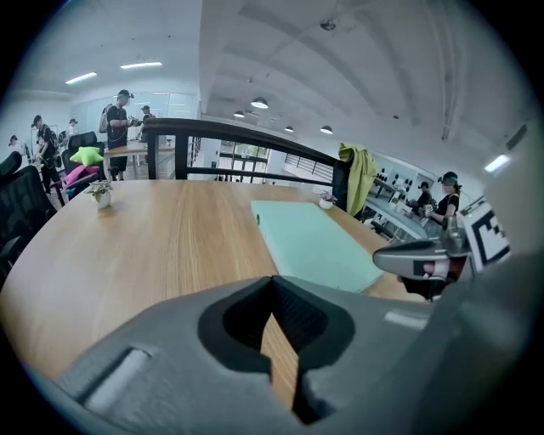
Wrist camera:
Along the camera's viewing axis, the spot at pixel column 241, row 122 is 5.861m out.
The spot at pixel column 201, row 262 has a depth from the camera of 0.198m.
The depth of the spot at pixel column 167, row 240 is 0.214m.
